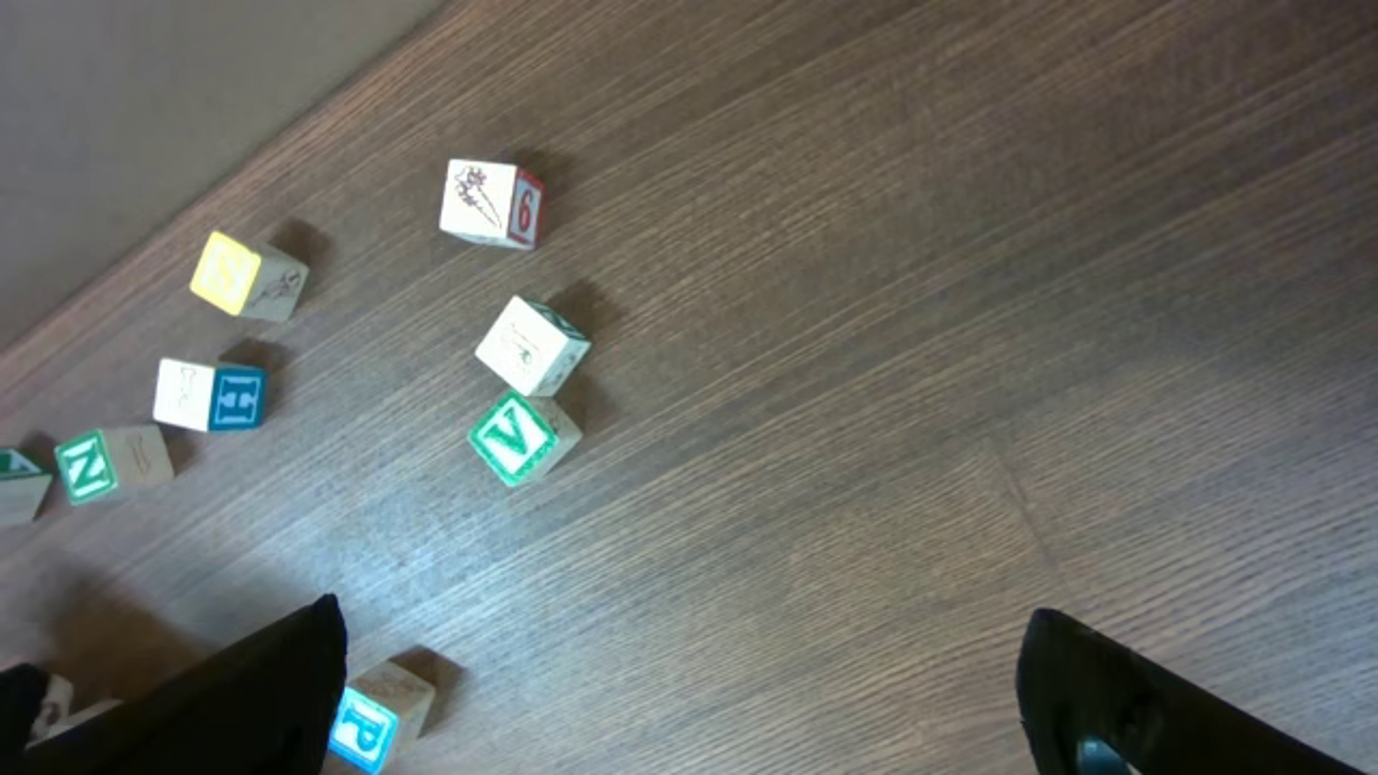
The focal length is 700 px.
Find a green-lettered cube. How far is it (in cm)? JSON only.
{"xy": [524, 433], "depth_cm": 27.9}
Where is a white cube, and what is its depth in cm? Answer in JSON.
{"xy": [489, 205], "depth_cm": 28.1}
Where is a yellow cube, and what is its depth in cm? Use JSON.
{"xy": [250, 278], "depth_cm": 30.5}
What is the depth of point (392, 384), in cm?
32.5
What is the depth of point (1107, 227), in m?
0.264
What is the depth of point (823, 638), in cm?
28.6
